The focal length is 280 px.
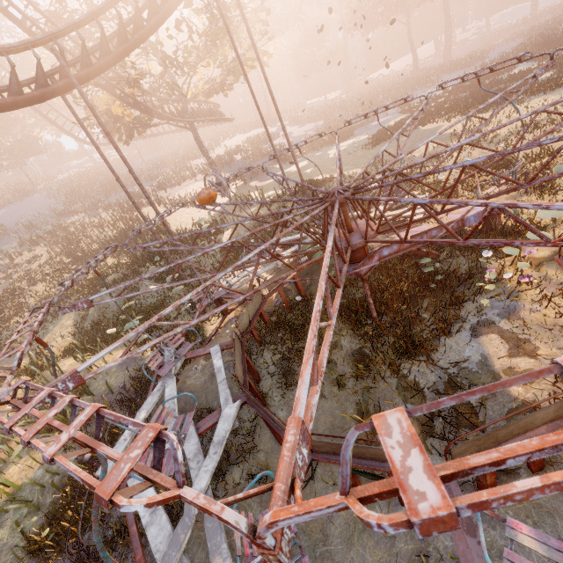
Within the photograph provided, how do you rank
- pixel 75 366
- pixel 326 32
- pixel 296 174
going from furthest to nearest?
pixel 326 32 → pixel 296 174 → pixel 75 366

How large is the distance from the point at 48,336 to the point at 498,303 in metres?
19.9

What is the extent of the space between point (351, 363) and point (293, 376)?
1.57 metres

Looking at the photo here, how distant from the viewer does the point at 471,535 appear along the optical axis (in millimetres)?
2889

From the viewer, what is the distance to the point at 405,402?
4996 millimetres

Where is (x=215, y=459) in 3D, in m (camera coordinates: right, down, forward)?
(-1.08, 2.89, 4.57)

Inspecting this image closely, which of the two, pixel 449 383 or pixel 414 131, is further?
pixel 414 131

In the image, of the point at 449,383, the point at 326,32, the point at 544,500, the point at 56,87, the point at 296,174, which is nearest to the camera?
the point at 544,500

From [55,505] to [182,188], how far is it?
3054cm

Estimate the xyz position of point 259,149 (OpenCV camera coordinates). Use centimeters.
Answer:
(-287, -1680, 3597)

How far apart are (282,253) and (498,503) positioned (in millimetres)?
10293

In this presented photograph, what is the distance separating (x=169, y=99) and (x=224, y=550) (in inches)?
1064

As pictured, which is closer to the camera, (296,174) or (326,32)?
(296,174)

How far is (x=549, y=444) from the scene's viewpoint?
2.27 feet

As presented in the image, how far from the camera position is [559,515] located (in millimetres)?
3264

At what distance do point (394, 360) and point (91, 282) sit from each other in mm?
17327

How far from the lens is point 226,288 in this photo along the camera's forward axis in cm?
362

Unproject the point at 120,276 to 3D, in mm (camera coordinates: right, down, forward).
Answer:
(-9381, -281, 16359)

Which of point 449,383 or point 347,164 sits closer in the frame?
point 449,383

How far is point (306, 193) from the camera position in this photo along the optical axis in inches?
607

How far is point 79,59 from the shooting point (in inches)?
429

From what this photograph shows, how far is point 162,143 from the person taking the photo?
68.9 m

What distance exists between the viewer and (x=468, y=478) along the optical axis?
13.3 ft
